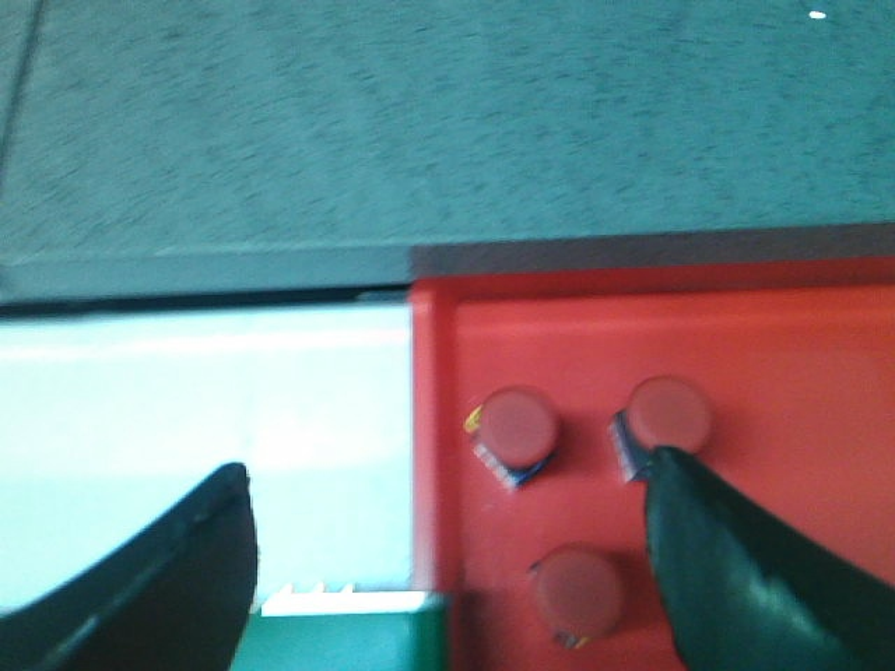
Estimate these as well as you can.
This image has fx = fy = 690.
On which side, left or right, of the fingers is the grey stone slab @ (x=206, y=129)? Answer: left
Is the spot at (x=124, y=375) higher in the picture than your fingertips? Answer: yes
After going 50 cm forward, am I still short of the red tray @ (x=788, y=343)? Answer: no
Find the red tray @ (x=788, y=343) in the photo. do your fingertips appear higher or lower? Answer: lower
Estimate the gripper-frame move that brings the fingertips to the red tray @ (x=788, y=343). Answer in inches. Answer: right: 7.4, down: 3.1, forward: 10.4
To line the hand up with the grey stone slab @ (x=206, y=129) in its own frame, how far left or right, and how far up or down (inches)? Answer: left: 5.2, up: 1.4
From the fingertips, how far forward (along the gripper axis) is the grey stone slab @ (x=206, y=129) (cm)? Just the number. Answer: 28.3
